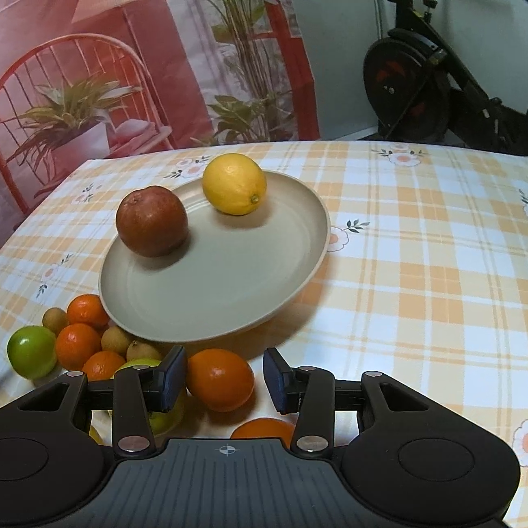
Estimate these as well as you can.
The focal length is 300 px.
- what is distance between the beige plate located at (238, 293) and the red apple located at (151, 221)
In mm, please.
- approximately 92 millimetres
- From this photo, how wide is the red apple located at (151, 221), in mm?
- approximately 63 millimetres
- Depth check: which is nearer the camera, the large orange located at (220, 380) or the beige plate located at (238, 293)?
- the large orange
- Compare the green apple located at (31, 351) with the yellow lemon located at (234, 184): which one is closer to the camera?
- the green apple
